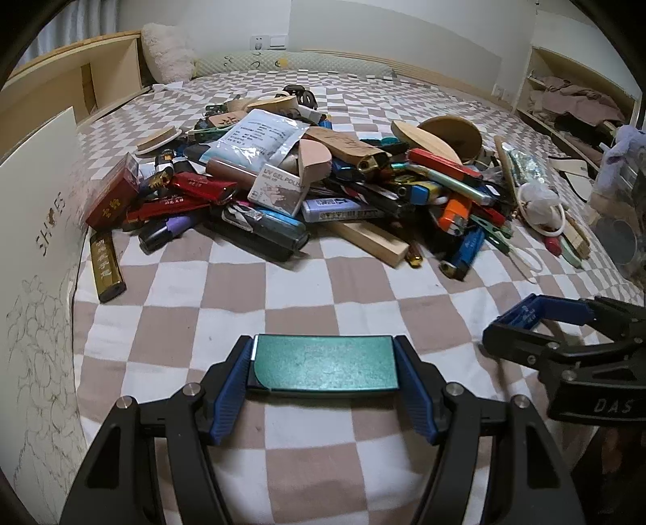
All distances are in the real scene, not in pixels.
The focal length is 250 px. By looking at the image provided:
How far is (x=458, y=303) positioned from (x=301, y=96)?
1.465 feet

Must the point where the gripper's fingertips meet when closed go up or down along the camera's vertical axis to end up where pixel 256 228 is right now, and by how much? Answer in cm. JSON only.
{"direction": "up", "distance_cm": 6.7}

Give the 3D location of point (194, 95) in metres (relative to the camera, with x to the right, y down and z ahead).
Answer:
(-0.342, -0.493, 0.471)

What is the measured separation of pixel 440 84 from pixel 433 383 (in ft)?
4.751

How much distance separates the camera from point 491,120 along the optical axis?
654mm

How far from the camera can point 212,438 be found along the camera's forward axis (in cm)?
5.9

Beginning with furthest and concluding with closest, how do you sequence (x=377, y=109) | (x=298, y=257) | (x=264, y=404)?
(x=377, y=109), (x=298, y=257), (x=264, y=404)

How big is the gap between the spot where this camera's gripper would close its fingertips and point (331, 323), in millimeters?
12

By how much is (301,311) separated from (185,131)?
36.2 cm

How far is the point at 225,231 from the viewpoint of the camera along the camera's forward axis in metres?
0.177

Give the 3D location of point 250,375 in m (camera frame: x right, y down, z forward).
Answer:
(-0.031, 0.043, 0.101)

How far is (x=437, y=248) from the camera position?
180mm

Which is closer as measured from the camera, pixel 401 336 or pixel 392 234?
pixel 401 336

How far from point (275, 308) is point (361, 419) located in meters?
0.075

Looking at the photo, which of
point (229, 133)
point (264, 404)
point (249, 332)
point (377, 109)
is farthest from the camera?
point (377, 109)

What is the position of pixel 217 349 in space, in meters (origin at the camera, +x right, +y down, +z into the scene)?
(-0.053, 0.037, 0.116)

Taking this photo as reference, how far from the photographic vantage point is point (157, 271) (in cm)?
14.5

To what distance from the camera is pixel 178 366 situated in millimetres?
105

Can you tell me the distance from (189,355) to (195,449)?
71 millimetres

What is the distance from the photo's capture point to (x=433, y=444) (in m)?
0.060

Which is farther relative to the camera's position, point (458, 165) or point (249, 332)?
point (458, 165)

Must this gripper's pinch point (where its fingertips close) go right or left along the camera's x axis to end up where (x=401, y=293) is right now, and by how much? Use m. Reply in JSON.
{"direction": "right", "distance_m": 0.051}

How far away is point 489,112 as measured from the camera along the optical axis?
2.462 ft

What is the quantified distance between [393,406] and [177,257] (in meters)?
0.164

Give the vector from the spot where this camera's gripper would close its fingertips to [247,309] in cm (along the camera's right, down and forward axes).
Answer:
(-4.1, -1.7, 0.5)

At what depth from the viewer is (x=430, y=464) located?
81mm

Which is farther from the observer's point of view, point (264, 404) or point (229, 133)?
point (229, 133)
